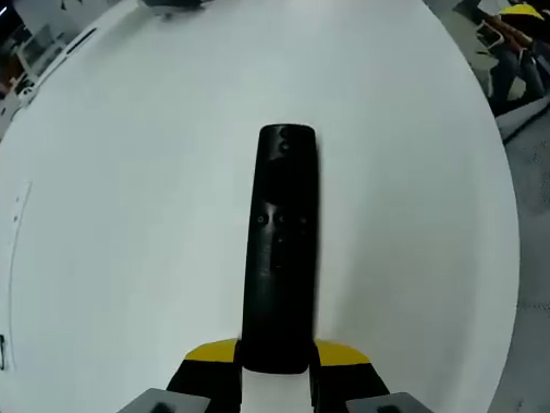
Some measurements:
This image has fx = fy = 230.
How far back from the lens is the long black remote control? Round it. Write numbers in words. Four inches.
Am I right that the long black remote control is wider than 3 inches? No.
